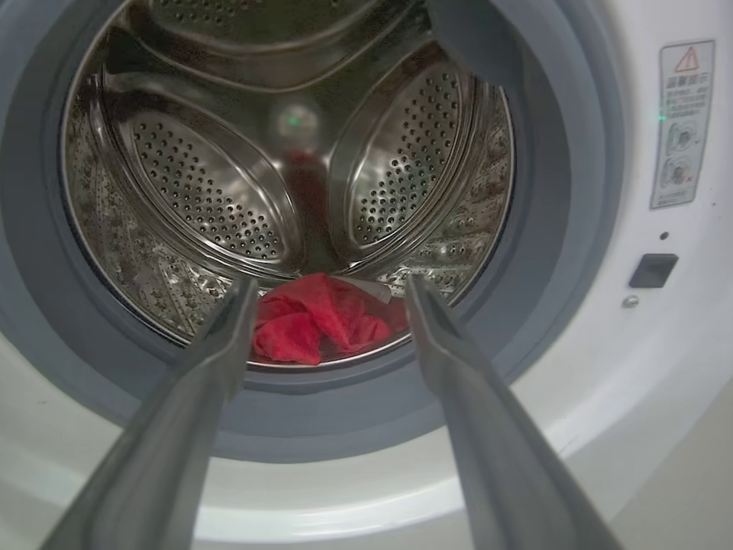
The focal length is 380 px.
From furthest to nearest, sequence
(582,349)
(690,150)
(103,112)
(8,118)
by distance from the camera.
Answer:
(103,112), (582,349), (690,150), (8,118)

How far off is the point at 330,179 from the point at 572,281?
404mm

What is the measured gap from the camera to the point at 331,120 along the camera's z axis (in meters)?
0.518

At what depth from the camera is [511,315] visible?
0.255 metres

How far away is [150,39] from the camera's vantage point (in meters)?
0.443

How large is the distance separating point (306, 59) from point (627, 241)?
0.425m

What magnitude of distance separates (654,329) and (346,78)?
1.433 feet

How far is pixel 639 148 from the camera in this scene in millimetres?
188

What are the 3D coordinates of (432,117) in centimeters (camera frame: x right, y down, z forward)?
(9.4, -22.7, 54.5)

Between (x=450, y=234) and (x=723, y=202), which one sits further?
(x=450, y=234)

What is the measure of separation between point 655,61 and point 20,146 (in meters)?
0.296

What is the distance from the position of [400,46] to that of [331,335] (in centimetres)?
38.4

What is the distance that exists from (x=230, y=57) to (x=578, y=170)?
443 mm

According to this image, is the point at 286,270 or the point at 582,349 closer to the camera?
the point at 582,349

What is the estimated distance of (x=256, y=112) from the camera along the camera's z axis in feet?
1.619

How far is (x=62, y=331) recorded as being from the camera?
0.679ft

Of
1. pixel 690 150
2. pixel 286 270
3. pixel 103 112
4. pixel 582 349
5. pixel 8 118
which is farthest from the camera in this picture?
pixel 286 270

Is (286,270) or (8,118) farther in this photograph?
(286,270)

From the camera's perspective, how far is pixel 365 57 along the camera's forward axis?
48.4 centimetres

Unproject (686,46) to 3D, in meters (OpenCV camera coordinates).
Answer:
(0.139, -0.099, 0.163)

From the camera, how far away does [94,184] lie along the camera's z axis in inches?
17.34

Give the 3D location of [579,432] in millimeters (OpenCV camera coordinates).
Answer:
(157, 117, 290)

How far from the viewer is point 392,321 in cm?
43.1
